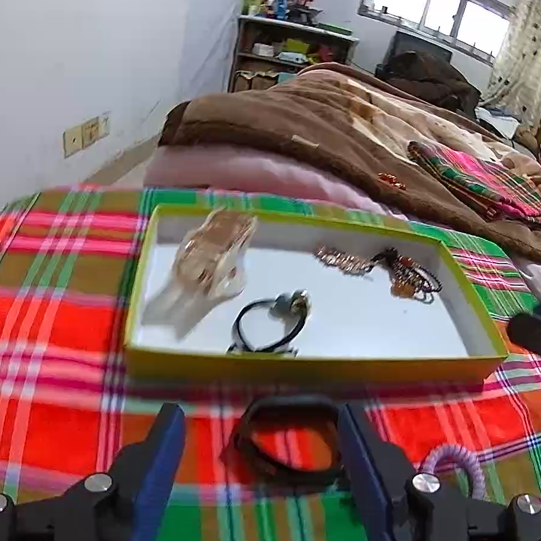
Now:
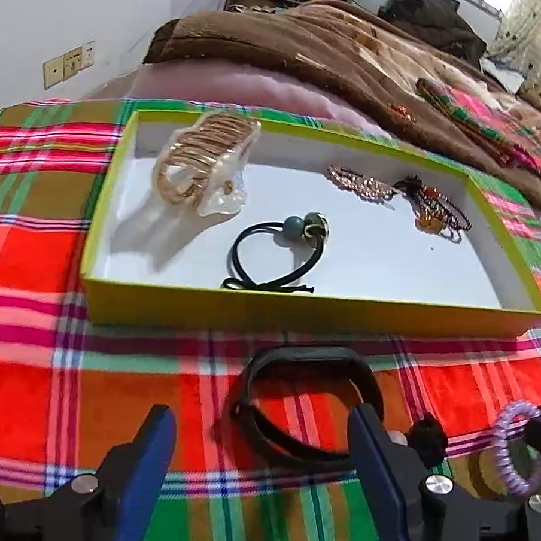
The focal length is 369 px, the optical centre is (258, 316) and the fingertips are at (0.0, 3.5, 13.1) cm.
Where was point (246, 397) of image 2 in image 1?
[246, 432]
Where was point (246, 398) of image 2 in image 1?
[246, 432]
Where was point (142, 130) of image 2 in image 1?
[162, 222]
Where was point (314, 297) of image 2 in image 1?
[298, 358]
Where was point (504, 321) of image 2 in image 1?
[467, 367]
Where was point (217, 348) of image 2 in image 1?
[225, 398]
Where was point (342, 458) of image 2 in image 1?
[320, 476]
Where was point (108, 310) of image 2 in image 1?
[143, 368]
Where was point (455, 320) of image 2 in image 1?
[420, 370]
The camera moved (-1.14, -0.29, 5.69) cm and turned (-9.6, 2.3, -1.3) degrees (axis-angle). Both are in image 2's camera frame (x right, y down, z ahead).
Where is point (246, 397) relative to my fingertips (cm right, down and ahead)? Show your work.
Same point in image 1: (246, 432)
Lens distortion: too large to triangulate
Depth by eye ~ 14.0 cm
Right of the camera = (x - centre x) * depth / focal length = (246 - 258) * 14.0 / 369 = -0.5 cm
Down from the camera = (y - centre y) * depth / focal length = (397 - 316) * 14.0 / 369 = 3.1 cm
From the fingertips = (right, down, depth) - fingertips = (-0.5, 3.1, 14.0) - (0.0, 3.5, 13.1) = (-0.5, -0.4, 0.9) cm
Would the fingertips close on that exact spot? maybe
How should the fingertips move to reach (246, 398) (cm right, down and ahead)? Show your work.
Same point in image 1: (246, 432)
Lens distortion: too large to triangulate
Depth by eye ~ 14.0 cm
Right of the camera = (x - centre x) * depth / focal length = (246 - 258) * 14.0 / 369 = -0.5 cm
Down from the camera = (y - centre y) * depth / focal length = (398 - 316) * 14.0 / 369 = 3.1 cm
From the fingertips = (right, down, depth) - fingertips = (-0.5, 3.1, 14.0) - (0.0, 3.5, 13.1) = (-0.5, -0.4, 0.9) cm
Would the fingertips close on that exact spot? maybe
